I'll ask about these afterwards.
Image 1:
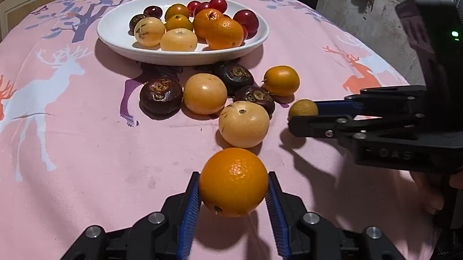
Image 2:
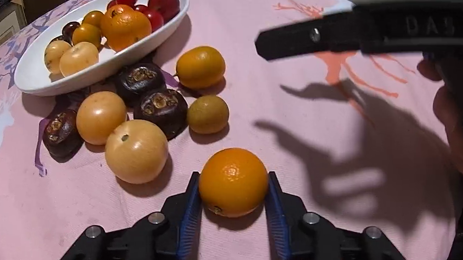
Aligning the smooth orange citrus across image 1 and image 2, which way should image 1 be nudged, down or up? down
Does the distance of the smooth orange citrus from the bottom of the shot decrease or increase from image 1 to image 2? decrease
